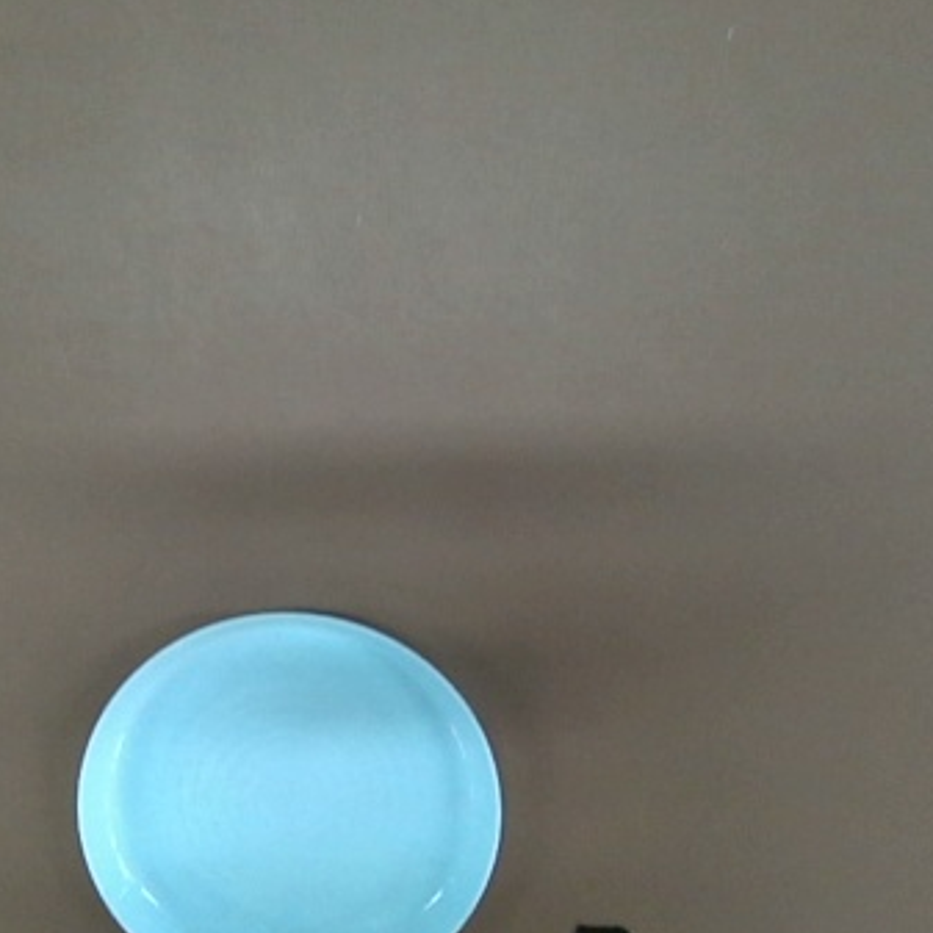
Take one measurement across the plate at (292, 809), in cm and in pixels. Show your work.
Physical span ≈ 18.5 cm
Opposite edges: (78, 808), (499, 808)
Span in pixels = 499 - 78 = 421 px
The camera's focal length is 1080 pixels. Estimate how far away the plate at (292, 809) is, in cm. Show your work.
Depth = focal length · physical span / span in pixels = 1080 · 18.5 / 421 = 47.5 cm
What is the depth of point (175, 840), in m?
0.480
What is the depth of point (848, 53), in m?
0.412
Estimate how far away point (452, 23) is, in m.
0.415
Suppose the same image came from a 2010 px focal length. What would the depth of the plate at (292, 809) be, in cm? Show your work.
Depth = focal length · physical span / span in pixels = 2010 · 18.5 / 421 = 88.3 cm
